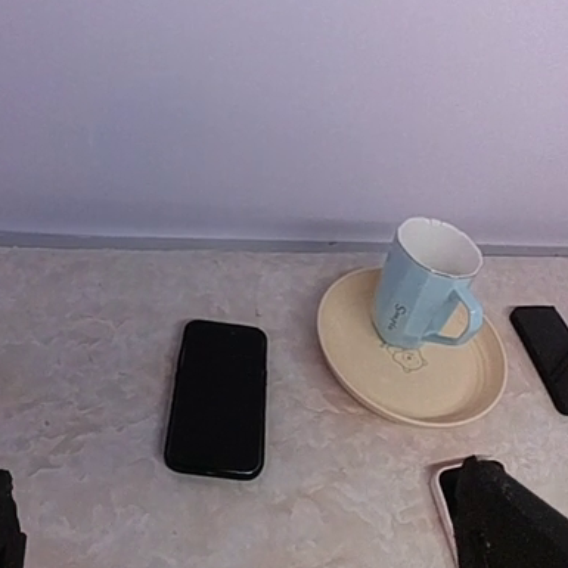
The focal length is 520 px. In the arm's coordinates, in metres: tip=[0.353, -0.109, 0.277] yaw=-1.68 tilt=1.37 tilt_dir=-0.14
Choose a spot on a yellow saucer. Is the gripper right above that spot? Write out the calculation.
Yellow saucer: at (433, 385)
Spot straight below the gripper: below the picture
Error right in the picture ≈ 0.230 m
Error up in the picture ≈ 0.234 m
Picture right, in the arm's axes = (cos(yaw), sin(yaw)) = (cos(-1.68), sin(-1.68)) = (-0.109, -0.994)
Picture up, in the arm's axes = (-sin(yaw), cos(yaw)) = (0.994, -0.109)
Move = error right × picture right + error up × picture up = 0.230 × (-0.109, -0.994) + 0.234 × (0.994, -0.109) = (0.208, -0.254) m
New position = tip + move = (0.353, -0.109) + (0.208, -0.254) = (0.561, -0.363) m
Distance to move = √(0.208² + (-0.254)²) = 0.328 m
Lined up (within 0.02 m)? 0.328 ≥ 0.02, so no
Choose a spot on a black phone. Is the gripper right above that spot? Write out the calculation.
Black phone: at (217, 410)
Spot straight below the gripper: below the picture
Error right in the picture ≈ 0.025 m
Error up in the picture ≈ 0.193 m
Picture right, in the arm's axes = (cos(yaw), sin(yaw)) = (cos(-1.68), sin(-1.68)) = (-0.109, -0.994)
Picture up, in the arm's axes = (-sin(yaw), cos(yaw)) = (0.994, -0.109)
Move = error right × picture right + error up × picture up = 0.025 × (-0.109, -0.994) + 0.193 × (0.994, -0.109) = (0.189, -0.046) m
New position = tip + move = (0.353, -0.109) + (0.189, -0.046) = (0.542, -0.155) m
Distance to move = √(0.189² + (-0.046)²) = 0.195 m
Lined up (within 0.02 m)? 0.195 ≥ 0.02, so no
